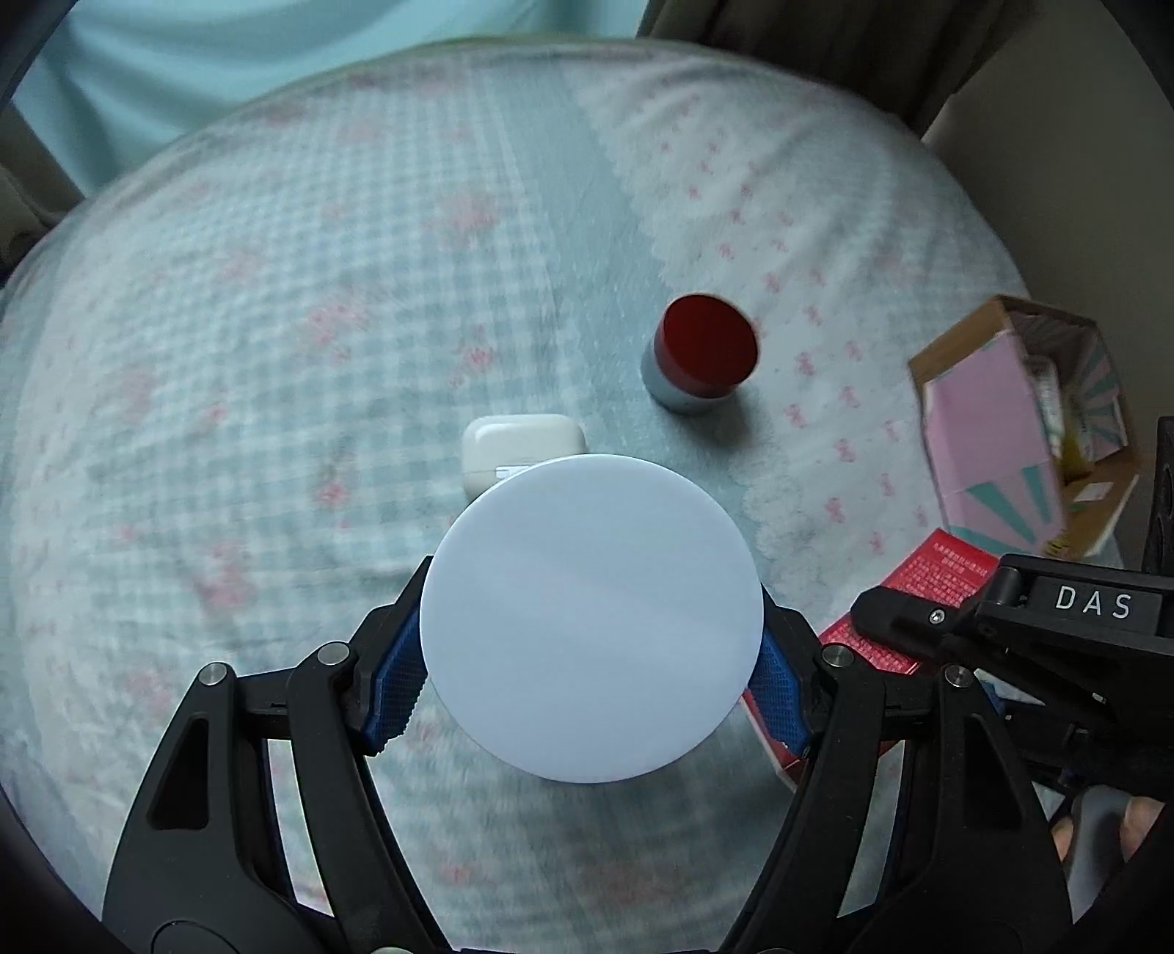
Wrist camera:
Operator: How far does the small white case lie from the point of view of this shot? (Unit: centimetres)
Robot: ~20 cm
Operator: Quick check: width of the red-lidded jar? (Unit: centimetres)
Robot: ~5 cm
